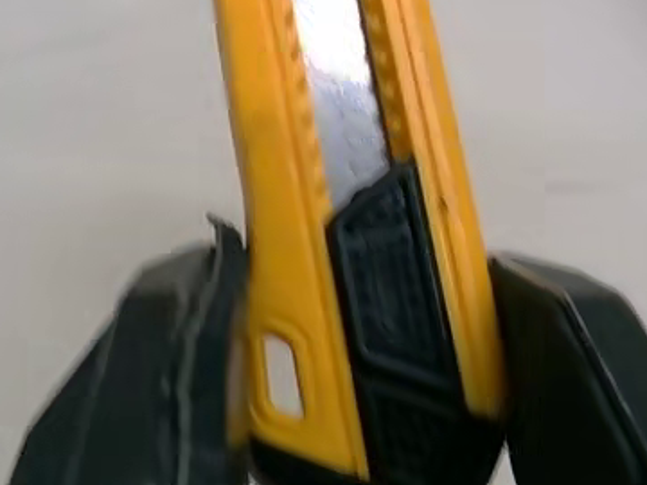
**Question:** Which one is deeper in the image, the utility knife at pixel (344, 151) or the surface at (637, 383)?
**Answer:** utility knife at pixel (344, 151)

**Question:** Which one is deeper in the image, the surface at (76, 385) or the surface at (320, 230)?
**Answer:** surface at (320, 230)

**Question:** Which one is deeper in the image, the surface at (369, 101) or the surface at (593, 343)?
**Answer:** surface at (369, 101)

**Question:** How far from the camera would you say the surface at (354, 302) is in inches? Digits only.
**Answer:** 3.3

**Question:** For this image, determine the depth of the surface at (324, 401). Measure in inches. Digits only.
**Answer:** 3.2

